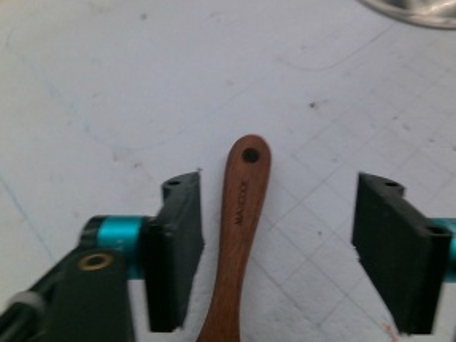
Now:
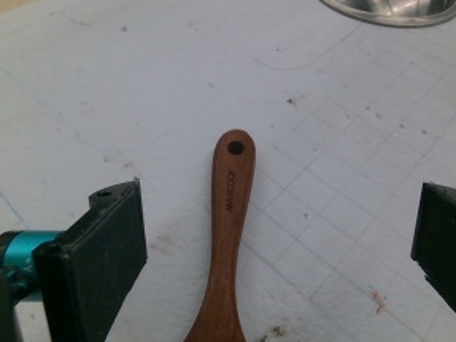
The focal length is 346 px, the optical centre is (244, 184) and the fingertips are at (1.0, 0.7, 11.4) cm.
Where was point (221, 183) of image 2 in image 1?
[232, 194]
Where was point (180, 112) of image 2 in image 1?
[195, 111]
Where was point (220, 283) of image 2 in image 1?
[223, 304]
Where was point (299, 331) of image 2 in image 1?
out of view
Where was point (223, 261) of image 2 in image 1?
[228, 280]
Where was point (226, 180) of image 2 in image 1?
[238, 191]
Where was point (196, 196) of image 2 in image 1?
[205, 204]
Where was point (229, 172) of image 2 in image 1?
[242, 182]
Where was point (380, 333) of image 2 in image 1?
out of view
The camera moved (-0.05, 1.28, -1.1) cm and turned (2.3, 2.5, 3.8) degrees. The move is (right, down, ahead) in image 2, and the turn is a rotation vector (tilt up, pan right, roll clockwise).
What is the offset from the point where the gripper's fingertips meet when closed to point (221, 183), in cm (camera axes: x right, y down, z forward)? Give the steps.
Same point in image 1: (232, 194)
Lens distortion: small
Corrected for the turn = (232, 194) rotated by (-2.3, -2.5, -3.8) degrees = (218, 209)
Shift in y = 209 - 183 = 26 px
Pixels from centre = 209 - 184 = 25 px
Depth = (focal length * move down - pixels from centre * move ahead) / shift = (346 * 1.28 - 25 * (-1.1)) / 26 = (442.88 - (-27.5)) / 26 = 470.38 / 26 = 18.1 cm
Right of the camera = (x - centre x) * depth / focal length = (221 - 244) * 18.1 / 346 = -1.2 cm
Down from the camera = (y - centre y) * depth / focal length = (183 - 184) * 18.1 / 346 = -0.1 cm
Offset = (right, down, depth) - fingertips = (-1.2, -0.1, 18.1) - (1.0, 0.7, 11.4) = (-2.2, -0.8, 6.7) cm
Would the fingertips close on that exact spot? no
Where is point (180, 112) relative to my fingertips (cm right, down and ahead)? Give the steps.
Same point in image 1: (195, 111)
Lens distortion: small
Corrected for the turn = (195, 111) rotated by (-2.3, -2.5, -3.8) degrees = (176, 129)
Shift in y = 129 - 112 = 17 px
Pixels from centre = 129 - 184 = -55 px
Depth = (focal length * move down - pixels from centre * move ahead) / shift = (346 * 1.28 - (-55) * (-1.1)) / 17 = (442.88 - 60.5) / 17 = 382.38 / 17 = 22.5 cm
Right of the camera = (x - centre x) * depth / focal length = (180 - 244) * 22.5 / 346 = -4.2 cm
Down from the camera = (y - centre y) * depth / focal length = (112 - 184) * 22.5 / 346 = -4.7 cm
Offset = (right, down, depth) - fingertips = (-4.2, -4.7, 22.5) - (1.0, 0.7, 11.4) = (-5.2, -5.4, 11.1) cm
Would the fingertips close on that exact spot? no
